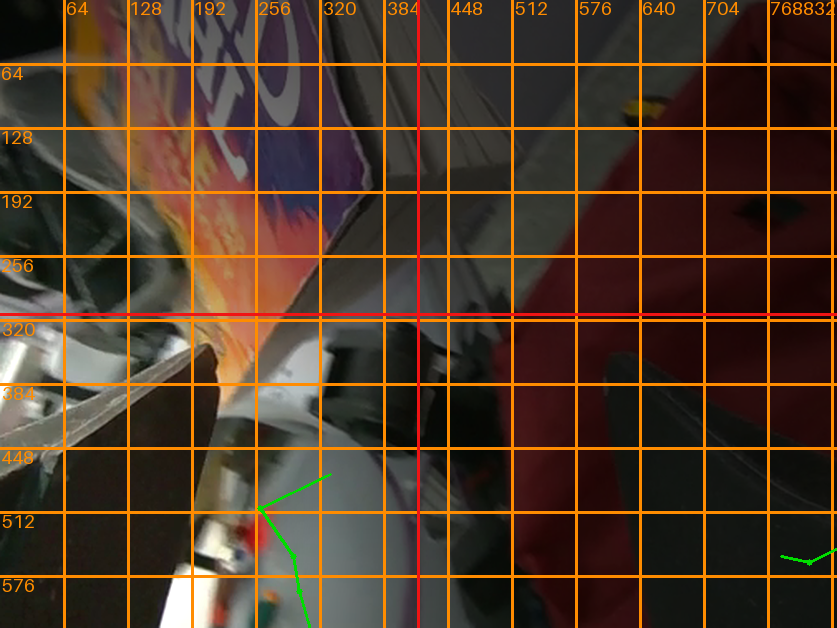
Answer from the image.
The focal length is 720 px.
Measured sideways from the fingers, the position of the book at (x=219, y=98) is 4 cm left.
